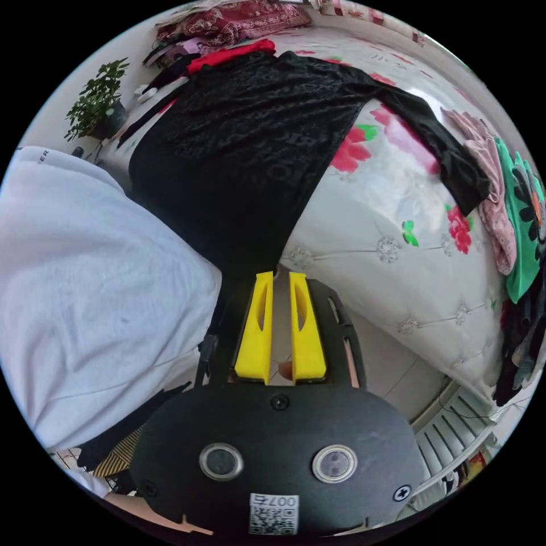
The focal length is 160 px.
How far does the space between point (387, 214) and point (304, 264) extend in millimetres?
131

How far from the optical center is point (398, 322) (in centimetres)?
17.9

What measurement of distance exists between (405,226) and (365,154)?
0.395 ft

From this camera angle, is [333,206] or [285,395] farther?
[333,206]

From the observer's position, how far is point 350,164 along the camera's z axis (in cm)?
17.7

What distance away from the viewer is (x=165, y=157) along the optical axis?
239mm

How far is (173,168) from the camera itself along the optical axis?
232 millimetres

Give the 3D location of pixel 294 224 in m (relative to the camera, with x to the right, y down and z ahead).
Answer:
(0.026, -0.069, 0.197)

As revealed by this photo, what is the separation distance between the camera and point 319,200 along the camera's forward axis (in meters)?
0.18

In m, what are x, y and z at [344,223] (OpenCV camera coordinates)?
(0.086, -0.067, 0.178)

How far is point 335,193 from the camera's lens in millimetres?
180

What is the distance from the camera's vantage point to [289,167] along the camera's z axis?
0.19m

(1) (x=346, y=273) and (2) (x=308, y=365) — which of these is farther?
(1) (x=346, y=273)

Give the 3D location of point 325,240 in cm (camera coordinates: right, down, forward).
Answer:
(6.1, -4.5, 18.4)

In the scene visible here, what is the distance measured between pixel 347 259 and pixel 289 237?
0.08 metres

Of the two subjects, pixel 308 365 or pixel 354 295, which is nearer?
pixel 308 365

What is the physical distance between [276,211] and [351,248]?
108mm

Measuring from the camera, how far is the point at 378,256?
0.17 meters

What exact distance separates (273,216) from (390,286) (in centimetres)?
17.7

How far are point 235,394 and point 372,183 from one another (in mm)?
257

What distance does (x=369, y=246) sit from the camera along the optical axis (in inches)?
6.72
